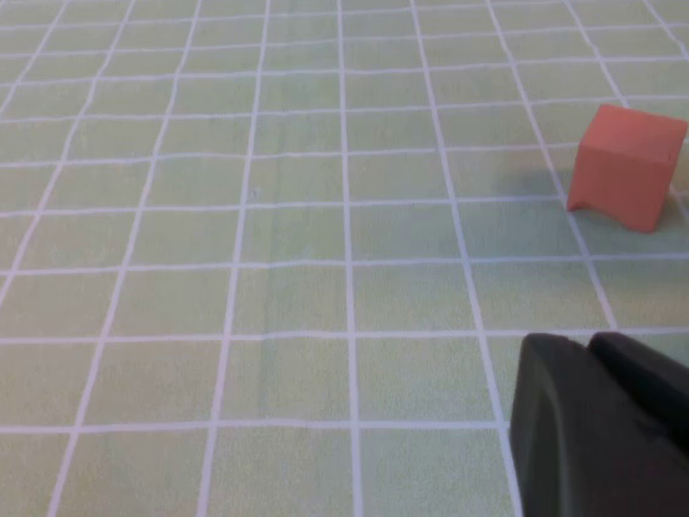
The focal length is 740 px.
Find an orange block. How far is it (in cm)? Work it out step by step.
Pixel: (630, 147)
Opposite edges: (609, 214), (641, 113)
Size in pixels = √((641 − 609)² + (214 − 113)²) = 106 px
Physical size ≈ 4.6 cm
Depth = focal length × physical size / size in pixels = 740 × 4.6 / 106 = 32.1 cm
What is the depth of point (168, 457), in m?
0.260
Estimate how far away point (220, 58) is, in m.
0.474
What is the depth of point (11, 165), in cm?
40.2
